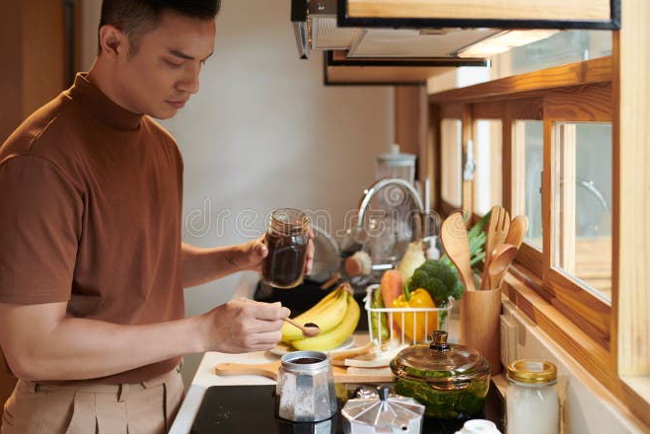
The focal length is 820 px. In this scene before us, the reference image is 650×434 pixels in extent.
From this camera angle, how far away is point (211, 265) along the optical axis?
2.09 meters

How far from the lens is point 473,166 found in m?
2.65

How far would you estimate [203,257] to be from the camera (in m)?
2.11

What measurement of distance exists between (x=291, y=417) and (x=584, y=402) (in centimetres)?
53

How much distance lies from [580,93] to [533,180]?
0.60 m

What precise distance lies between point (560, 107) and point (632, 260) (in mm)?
608

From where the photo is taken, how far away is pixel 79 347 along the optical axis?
4.69ft

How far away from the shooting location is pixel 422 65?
2.12 metres

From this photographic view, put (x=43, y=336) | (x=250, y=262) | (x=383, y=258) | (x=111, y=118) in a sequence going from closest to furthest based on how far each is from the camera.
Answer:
1. (x=43, y=336)
2. (x=111, y=118)
3. (x=250, y=262)
4. (x=383, y=258)

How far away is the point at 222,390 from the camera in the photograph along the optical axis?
5.68ft

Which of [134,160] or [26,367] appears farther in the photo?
[134,160]

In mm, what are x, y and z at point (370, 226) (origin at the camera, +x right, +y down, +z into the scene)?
(147, 30, 2669)

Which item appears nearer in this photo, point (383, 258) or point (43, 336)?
point (43, 336)

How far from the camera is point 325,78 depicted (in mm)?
2941

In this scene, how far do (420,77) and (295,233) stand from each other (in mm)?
1405

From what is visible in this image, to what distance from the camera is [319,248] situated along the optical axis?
2.86 m

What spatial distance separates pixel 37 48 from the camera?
350 centimetres

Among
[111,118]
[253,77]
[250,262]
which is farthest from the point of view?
[253,77]

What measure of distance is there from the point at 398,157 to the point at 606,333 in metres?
1.64

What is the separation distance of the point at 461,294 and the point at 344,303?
30 centimetres

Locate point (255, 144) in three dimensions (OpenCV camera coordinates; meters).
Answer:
(-0.32, -0.34, 3.86)

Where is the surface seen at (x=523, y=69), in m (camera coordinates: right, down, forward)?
(0.55, -0.41, 2.29)

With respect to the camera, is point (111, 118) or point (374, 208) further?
point (374, 208)
